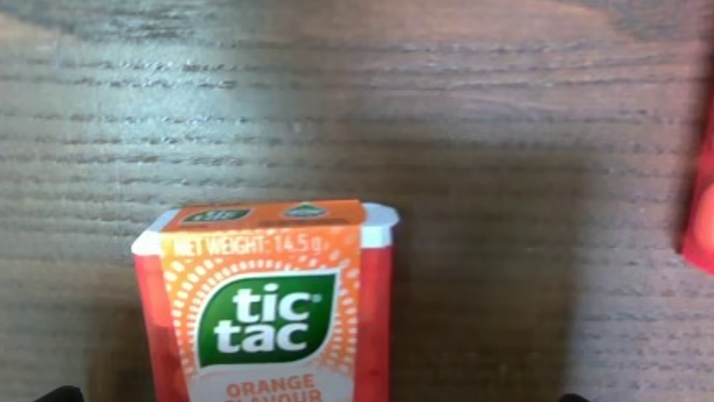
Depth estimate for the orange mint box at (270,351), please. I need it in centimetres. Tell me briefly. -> The orange mint box at (270,351) appears at a camera distance of 7.8 centimetres.
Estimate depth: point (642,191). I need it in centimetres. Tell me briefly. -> Point (642,191) sits 9.3 centimetres from the camera.
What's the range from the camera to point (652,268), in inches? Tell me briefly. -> Along the camera's viewing axis, point (652,268) is 3.8 inches out.
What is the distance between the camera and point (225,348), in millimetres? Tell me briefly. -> The distance between the lens and point (225,348) is 77 millimetres.
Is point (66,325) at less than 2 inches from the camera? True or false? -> false
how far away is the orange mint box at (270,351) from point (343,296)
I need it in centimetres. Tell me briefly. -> distance from point (343,296) to the orange mint box at (270,351) is roughly 1.4 centimetres
